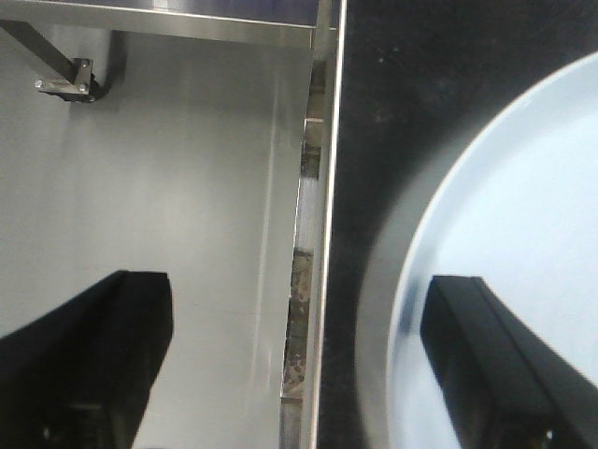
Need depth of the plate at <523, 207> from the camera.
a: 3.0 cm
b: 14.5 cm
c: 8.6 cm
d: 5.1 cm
b
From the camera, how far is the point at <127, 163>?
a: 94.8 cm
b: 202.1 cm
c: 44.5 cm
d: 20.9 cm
a
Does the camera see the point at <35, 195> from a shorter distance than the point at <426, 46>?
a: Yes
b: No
b
